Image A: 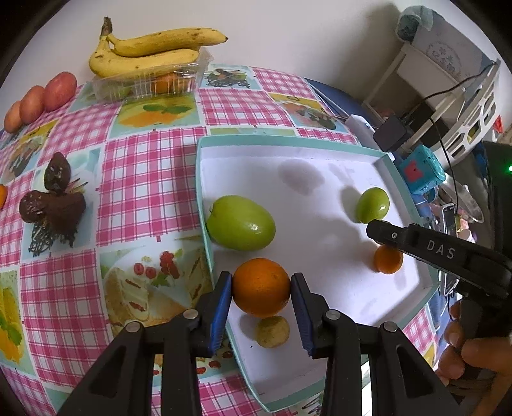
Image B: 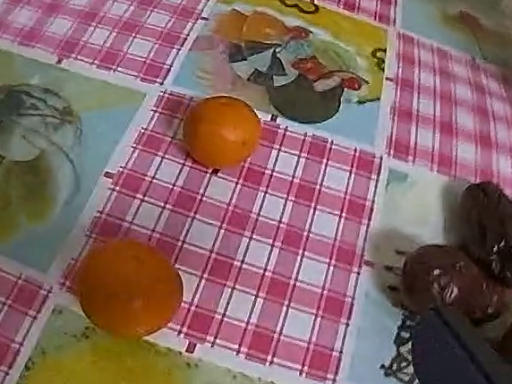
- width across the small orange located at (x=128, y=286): 4 centimeters.
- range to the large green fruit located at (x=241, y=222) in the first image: 13 centimeters.
